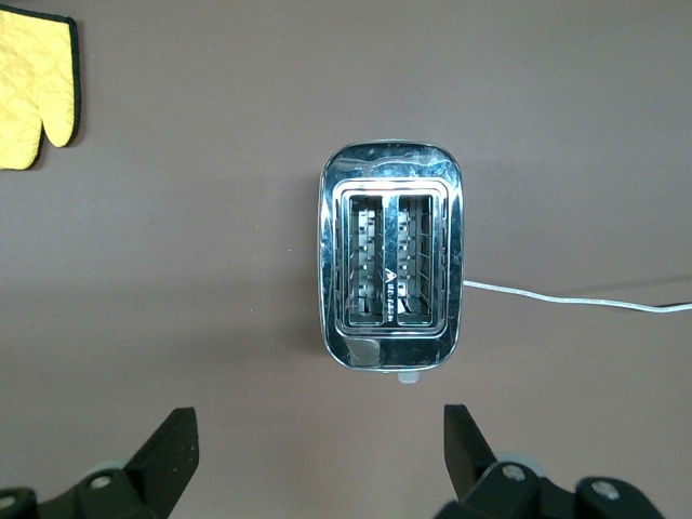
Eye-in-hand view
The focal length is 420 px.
1. please estimate depth for point (67, 303)
I need it in cm.
~64.8 centimetres.
2. Figure out whether point (444, 325) or point (638, 440) is nearer the camera.
Point (444, 325).
3. Estimate how far from the lens point (37, 224) is. I need it in cm.
~63.7 centimetres.
4. What's the range from the camera to point (511, 333), in cm?
~63.5 centimetres.
5. For this image, determine the depth of point (596, 87). I need it in cm.
~59.6 centimetres.
6. Need depth of point (475, 401) from the camera. I need it in cm.
~64.8 centimetres.
7. Estimate the real-world distance between point (638, 440) and point (596, 87). I need it in cm.
~54.1 centimetres.
